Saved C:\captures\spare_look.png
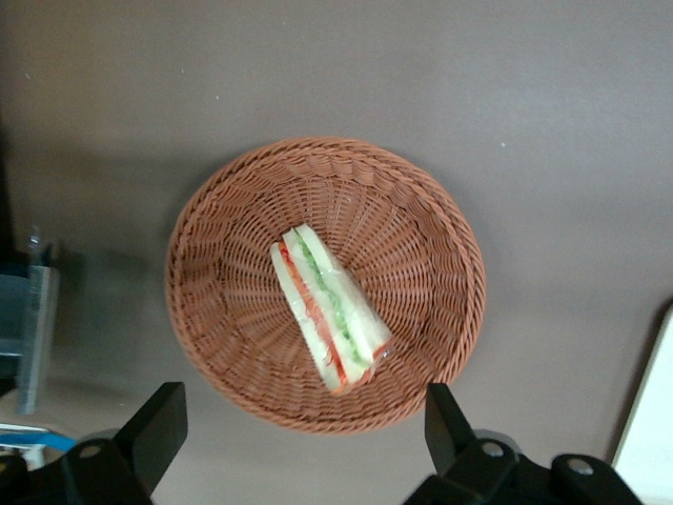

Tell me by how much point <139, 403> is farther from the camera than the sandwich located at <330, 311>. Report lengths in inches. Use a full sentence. Compared with the sandwich located at <330, 311>, point <139, 403> is farther from the lens by 6.4 inches.
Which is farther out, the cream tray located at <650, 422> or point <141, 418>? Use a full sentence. Of the cream tray located at <650, 422> and point <141, 418>, the one farther from the camera is the cream tray located at <650, 422>.
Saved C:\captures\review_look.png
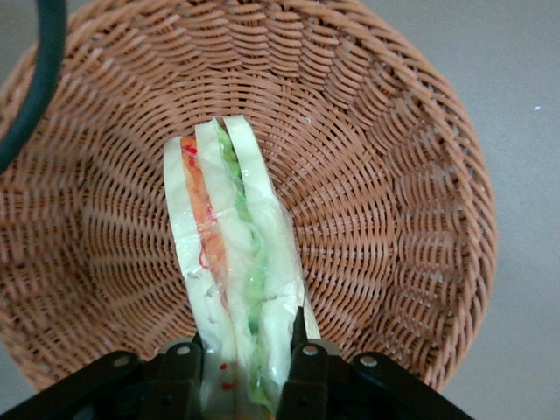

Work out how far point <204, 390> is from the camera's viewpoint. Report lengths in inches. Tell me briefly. Point <204, 390> lies at roughly 4.7 inches from the camera.
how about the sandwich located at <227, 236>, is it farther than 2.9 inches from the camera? yes
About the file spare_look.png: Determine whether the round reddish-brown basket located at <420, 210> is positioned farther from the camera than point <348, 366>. yes
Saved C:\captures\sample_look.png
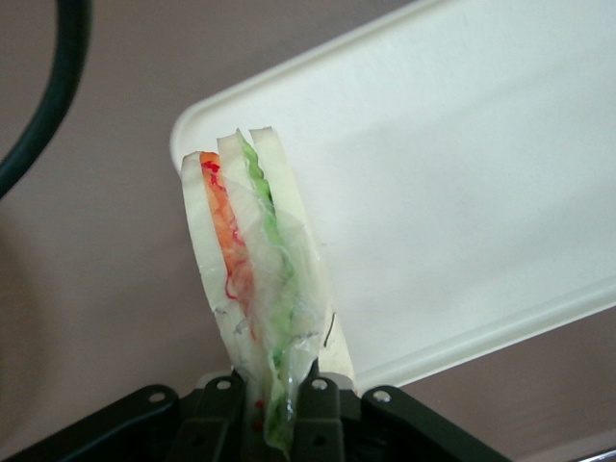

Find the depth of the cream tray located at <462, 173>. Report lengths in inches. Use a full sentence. The cream tray located at <462, 173> has a depth from the camera of 11.2 inches.
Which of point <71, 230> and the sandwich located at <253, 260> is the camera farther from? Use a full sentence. From the camera's viewpoint, the farther of point <71, 230> and the sandwich located at <253, 260> is point <71, 230>.
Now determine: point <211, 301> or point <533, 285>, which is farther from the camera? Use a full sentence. Of point <211, 301> and point <533, 285>, the one sitting further away is point <533, 285>.
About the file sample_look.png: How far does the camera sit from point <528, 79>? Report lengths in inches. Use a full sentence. Seen from the camera, point <528, 79> lies at a depth of 10.6 inches.
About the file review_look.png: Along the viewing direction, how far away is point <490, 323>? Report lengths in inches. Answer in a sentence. The distance between the camera and point <490, 323> comes out to 9.7 inches.
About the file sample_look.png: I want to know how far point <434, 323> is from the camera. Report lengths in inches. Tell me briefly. From the lens, point <434, 323> is about 12.1 inches away.
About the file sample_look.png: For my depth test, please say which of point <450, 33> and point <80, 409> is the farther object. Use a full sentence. When point <450, 33> and point <80, 409> are compared by camera distance, the farther is point <80, 409>.
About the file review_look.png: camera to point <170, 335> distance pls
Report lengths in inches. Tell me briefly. The camera sees point <170, 335> at a depth of 9.5 inches.
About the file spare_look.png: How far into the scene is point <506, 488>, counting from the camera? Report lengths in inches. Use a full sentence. Relative to the camera, point <506, 488> sits at a depth of 3.7 inches.
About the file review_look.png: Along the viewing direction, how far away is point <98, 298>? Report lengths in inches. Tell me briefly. The range from the camera to point <98, 298> is 9.5 inches.
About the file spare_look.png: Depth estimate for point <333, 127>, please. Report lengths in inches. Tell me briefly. The range from the camera to point <333, 127> is 14.8 inches.
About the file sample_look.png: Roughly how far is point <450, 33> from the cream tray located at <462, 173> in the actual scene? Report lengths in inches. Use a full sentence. Point <450, 33> and the cream tray located at <462, 173> sit about 4.0 inches from each other.
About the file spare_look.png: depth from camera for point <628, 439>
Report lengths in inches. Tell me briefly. Point <628, 439> appears at a camera distance of 17.6 inches.
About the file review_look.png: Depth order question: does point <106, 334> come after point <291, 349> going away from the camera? yes
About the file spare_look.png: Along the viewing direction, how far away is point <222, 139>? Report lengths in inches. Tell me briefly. Looking through the camera, point <222, 139> is about 15.3 inches away.
